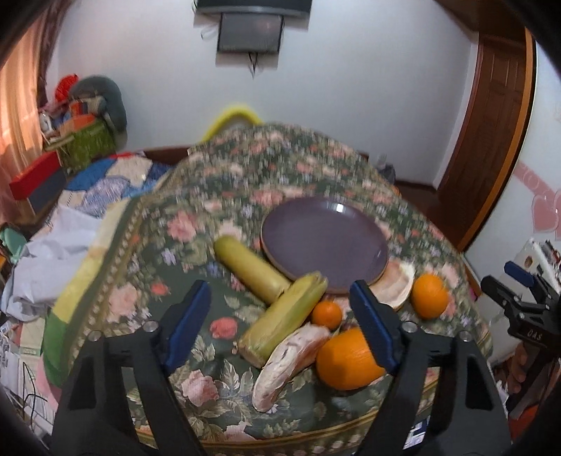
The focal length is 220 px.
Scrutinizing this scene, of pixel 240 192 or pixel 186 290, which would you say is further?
pixel 240 192

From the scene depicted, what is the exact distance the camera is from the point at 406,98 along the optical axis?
1.356 meters

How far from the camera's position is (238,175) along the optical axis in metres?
0.504

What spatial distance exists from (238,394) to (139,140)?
175.4 cm

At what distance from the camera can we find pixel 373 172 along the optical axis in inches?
26.44

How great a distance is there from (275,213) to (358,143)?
1.584 meters

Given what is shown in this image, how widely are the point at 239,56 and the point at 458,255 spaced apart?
153.2 centimetres

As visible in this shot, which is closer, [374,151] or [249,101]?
[249,101]

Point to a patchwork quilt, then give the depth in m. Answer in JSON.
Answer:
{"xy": [105, 182], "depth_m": 0.657}

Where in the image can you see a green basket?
(88, 140)

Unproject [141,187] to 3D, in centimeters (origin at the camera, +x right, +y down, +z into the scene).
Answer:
(-56.3, -15.9, 73.2)

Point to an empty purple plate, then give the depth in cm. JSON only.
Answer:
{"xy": [325, 239], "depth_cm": 32.4}

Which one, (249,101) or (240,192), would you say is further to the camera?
(249,101)

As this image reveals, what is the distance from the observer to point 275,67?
1.160 meters

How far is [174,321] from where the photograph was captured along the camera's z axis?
0.235ft

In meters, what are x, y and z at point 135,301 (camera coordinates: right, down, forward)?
(-0.165, 0.085, 0.193)

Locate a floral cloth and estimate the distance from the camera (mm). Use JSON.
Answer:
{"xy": [196, 225], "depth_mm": 299}

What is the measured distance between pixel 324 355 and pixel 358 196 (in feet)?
1.228

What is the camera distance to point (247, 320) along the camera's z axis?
0.209 m

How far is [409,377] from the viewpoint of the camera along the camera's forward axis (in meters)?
0.045

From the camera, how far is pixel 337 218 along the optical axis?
1.177ft

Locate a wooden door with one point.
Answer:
(491, 115)
